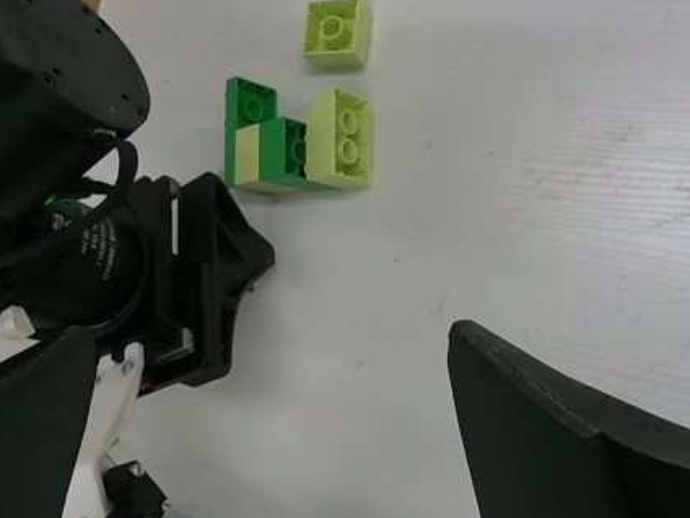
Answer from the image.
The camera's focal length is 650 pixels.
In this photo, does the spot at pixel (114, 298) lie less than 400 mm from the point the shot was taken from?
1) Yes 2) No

1

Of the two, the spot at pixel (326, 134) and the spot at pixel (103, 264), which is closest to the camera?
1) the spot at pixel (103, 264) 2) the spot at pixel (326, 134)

1

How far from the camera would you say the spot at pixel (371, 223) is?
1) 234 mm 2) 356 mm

2

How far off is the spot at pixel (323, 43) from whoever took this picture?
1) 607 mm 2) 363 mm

2

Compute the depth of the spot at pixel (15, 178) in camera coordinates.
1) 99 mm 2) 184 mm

2

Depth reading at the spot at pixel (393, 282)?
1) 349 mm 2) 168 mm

1

